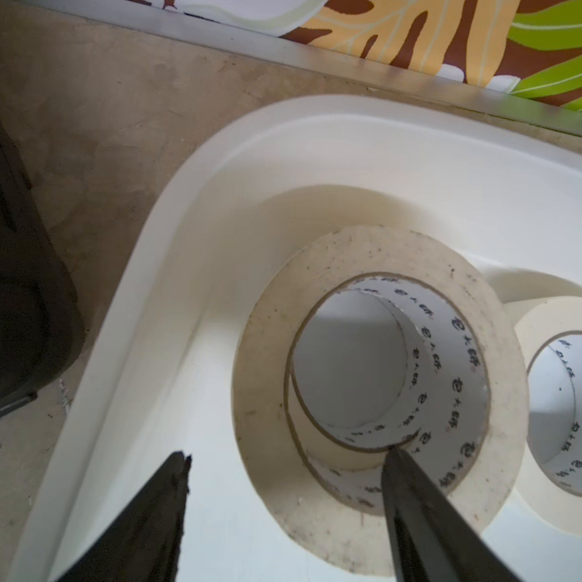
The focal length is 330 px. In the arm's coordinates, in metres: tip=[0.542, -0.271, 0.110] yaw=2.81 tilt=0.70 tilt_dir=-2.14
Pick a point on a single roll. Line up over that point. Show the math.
Single roll: at (572, 314)
Spot straight below the gripper: (285, 455)
Error right in the picture ≈ 0.167 m
Error up in the picture ≈ 0.052 m
Picture right, in the arm's axes = (cos(yaw), sin(yaw)) = (cos(2.81), sin(2.81)) = (-0.946, 0.326)
Picture up, in the arm's axes = (-sin(yaw), cos(yaw)) = (-0.326, -0.946)
Move = error right × picture right + error up × picture up = 0.167 × (-0.946, 0.326) + 0.052 × (-0.326, -0.946) = (-0.175, 0.005) m
Target = tip + move = (0.542, -0.271) + (-0.175, 0.005) = (0.367, -0.266) m
Distance to move = √((-0.175)² + 0.005²) = 0.175 m
Lined up already (within 0.02 m)? 0.175 ≥ 0.02, so no
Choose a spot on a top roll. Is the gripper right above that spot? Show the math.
Top roll: at (380, 252)
Spot straight below the gripper: (285, 455)
Error right in the picture ≈ 0.036 m
Error up in the picture ≈ 0.067 m
Picture right, in the arm's axes = (cos(yaw), sin(yaw)) = (cos(2.81), sin(2.81)) = (-0.946, 0.326)
Picture up, in the arm's axes = (-sin(yaw), cos(yaw)) = (-0.326, -0.946)
Move = error right × picture right + error up × picture up = 0.036 × (-0.946, 0.326) + 0.067 × (-0.326, -0.946) = (-0.056, -0.052) m
Target = tip + move = (0.542, -0.271) + (-0.056, -0.052) = (0.486, -0.323) m
Distance to move = √((-0.056)² + (-0.052)²) = 0.076 m
Lined up (within 0.02 m)? 0.076 ≥ 0.02, so no
